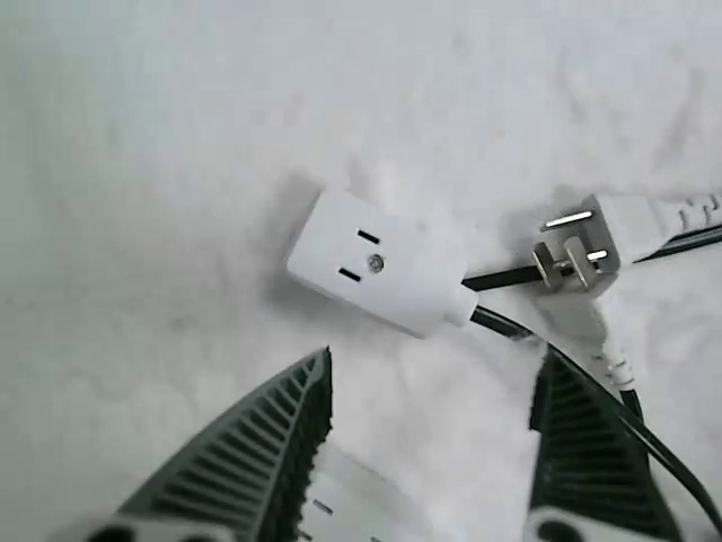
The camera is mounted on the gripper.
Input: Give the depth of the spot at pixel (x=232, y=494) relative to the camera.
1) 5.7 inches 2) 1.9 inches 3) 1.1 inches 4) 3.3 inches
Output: 4
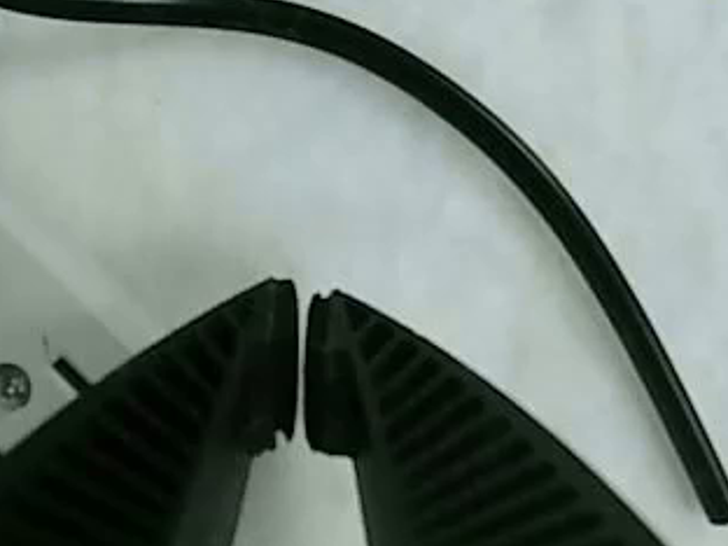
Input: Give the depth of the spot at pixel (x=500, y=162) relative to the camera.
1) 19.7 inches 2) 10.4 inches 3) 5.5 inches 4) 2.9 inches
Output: 3
